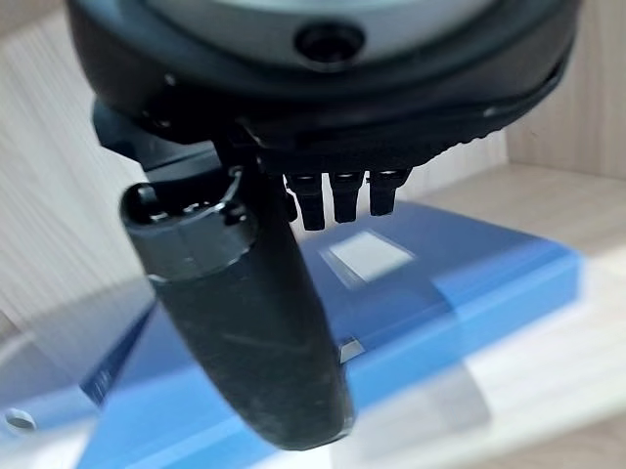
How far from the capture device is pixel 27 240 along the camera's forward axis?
0.38 metres

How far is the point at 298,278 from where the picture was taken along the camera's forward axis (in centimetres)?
7.1

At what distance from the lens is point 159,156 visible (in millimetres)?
58

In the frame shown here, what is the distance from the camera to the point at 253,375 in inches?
2.87

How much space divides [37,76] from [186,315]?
44.5 cm

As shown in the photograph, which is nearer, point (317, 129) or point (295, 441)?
point (317, 129)

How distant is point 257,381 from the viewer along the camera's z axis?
0.07 meters

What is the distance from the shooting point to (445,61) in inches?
1.68

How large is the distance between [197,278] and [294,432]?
0.191 ft

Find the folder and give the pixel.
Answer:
(469, 283)

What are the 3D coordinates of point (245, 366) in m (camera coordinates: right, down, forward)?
(-0.016, 0.030, 0.071)

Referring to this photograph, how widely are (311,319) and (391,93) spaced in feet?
0.17

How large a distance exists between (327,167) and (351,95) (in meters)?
0.02

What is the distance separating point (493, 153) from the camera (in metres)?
0.44

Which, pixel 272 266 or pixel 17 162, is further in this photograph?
pixel 17 162

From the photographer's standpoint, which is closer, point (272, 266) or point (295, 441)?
point (272, 266)

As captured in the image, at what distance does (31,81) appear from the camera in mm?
331

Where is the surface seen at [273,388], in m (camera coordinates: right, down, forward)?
(-0.010, 0.037, 0.076)
